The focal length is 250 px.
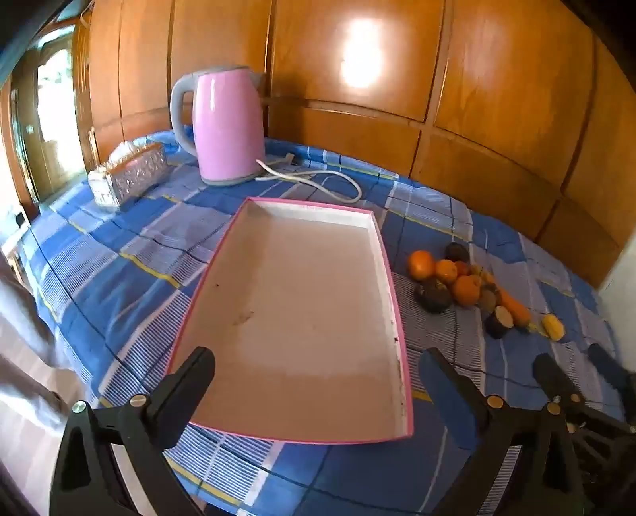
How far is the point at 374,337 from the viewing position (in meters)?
0.23

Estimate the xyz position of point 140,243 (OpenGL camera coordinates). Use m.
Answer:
(-0.270, 0.052, -0.303)

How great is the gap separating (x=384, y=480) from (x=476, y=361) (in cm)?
16.4

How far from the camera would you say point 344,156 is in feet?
1.70

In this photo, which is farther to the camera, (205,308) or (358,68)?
(358,68)

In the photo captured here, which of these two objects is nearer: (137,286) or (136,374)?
(136,374)

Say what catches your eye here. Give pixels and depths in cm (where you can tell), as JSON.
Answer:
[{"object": "pink kettle", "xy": [229, 127], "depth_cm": 36.5}, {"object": "patterned tissue box", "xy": [131, 175], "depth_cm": 36.1}, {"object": "white cord", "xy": [338, 197]}, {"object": "pink-rimmed shallow tray", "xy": [392, 278]}]

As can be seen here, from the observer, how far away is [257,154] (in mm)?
436

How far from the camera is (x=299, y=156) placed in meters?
0.55

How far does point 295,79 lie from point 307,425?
636 millimetres

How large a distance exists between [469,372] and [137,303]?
1.221 feet

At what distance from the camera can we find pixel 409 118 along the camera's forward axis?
0.42 metres

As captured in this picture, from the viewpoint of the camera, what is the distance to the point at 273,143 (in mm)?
541

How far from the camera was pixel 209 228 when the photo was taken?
1.089 ft

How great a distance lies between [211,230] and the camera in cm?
33.1

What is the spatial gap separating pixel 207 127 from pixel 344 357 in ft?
1.44

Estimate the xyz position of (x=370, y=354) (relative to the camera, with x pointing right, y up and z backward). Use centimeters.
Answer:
(5.1, -7.3, -21.6)

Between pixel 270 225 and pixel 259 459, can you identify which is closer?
pixel 259 459
